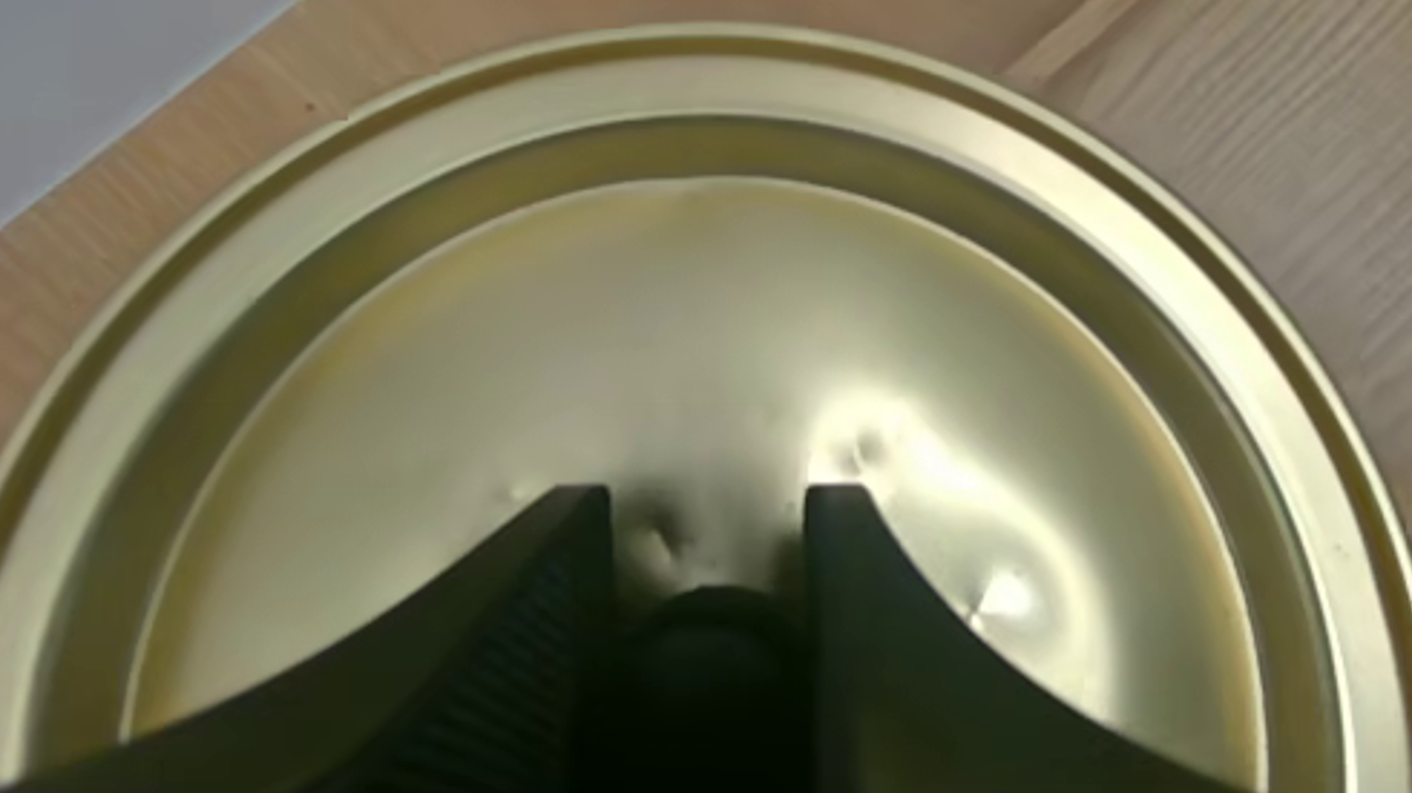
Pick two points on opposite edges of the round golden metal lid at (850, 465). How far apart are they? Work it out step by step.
Physical span ≈ 16.6 cm
Edge pixels: (46, 390), (1392, 517)
Apparent span = √((1392 − 46)² + (517 − 390)²) = 1352 px
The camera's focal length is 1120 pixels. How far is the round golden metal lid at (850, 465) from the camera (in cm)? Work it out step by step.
Distance from the camera = focal length × physical span / apparent span = 1120 × 16.6 / 1352 = 13.8 cm
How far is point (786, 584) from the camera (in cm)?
13.7
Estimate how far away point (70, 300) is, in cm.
27.2
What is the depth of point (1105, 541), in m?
0.143
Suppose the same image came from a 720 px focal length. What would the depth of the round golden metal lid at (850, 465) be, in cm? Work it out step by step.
Distance from the camera = focal length × physical span / apparent span = 720 × 16.6 / 1352 = 8.8 cm
